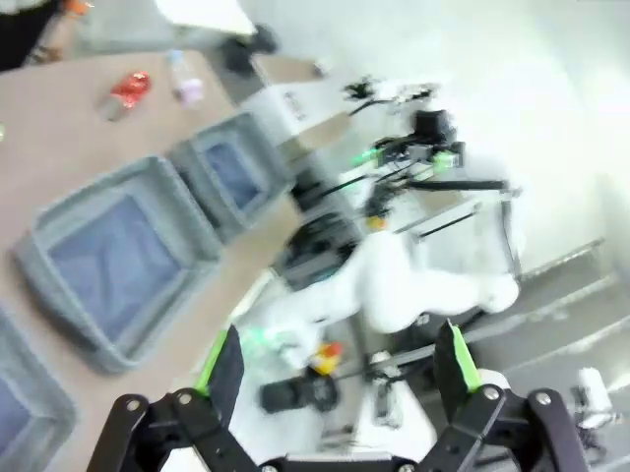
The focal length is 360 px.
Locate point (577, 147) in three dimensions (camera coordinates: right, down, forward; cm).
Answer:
(259.9, -94.9, 284.6)

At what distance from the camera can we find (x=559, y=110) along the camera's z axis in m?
2.753

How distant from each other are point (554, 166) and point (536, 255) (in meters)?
1.022

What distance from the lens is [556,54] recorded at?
7.917 feet

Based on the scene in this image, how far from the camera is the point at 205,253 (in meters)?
0.595

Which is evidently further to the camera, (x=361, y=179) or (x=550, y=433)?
(x=361, y=179)

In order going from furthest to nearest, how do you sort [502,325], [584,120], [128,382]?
1. [502,325]
2. [584,120]
3. [128,382]

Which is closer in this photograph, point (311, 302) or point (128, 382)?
point (128, 382)

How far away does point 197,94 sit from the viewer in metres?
0.752

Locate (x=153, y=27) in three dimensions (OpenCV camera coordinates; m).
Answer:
(-0.815, -1.052, 1.397)

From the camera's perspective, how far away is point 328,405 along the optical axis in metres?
1.014

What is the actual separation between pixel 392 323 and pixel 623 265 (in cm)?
349.3

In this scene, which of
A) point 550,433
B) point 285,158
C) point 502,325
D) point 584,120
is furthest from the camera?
point 502,325

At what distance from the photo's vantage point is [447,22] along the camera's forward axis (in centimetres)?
272.8

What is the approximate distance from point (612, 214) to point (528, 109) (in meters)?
1.356

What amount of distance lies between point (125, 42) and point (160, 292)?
5.230 ft

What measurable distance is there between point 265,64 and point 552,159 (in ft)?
9.561

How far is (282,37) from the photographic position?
3190mm

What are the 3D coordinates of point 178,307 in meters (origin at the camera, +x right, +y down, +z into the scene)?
(-0.198, 0.094, 0.473)

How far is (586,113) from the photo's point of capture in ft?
7.983

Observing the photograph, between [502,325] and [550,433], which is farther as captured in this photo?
[502,325]

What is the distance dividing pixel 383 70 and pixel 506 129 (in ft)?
4.331

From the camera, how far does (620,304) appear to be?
2.477 meters
